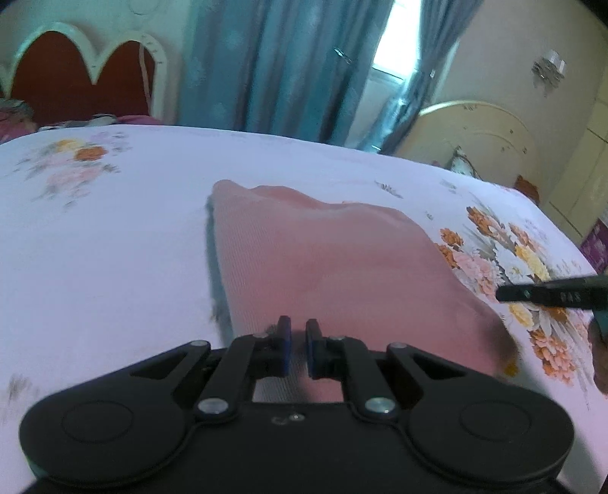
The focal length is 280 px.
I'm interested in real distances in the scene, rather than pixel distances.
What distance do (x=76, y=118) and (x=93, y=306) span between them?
1.439 meters

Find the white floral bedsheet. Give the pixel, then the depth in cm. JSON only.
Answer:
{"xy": [114, 236], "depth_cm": 23.7}

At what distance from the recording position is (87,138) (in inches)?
14.86

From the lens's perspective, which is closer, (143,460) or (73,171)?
(143,460)

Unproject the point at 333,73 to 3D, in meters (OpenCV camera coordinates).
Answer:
(0.167, -0.872, 1.109)

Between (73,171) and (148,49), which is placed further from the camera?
(148,49)

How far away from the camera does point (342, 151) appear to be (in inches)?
22.67

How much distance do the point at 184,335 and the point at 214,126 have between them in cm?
125.7

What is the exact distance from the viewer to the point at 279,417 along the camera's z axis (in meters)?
0.058

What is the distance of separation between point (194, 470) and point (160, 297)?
0.611ft

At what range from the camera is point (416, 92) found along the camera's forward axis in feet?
3.991

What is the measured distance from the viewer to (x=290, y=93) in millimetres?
1172

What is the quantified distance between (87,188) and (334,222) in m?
0.309

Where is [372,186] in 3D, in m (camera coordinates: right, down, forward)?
(0.130, -0.130, 0.476)

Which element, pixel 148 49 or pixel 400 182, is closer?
pixel 400 182

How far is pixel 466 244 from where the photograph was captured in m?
0.416

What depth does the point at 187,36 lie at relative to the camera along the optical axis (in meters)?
0.911

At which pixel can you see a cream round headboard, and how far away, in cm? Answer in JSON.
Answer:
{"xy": [483, 133], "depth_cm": 145.3}

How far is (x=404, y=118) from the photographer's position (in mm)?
1300

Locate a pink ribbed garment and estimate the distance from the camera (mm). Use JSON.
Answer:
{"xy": [323, 262], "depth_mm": 236}
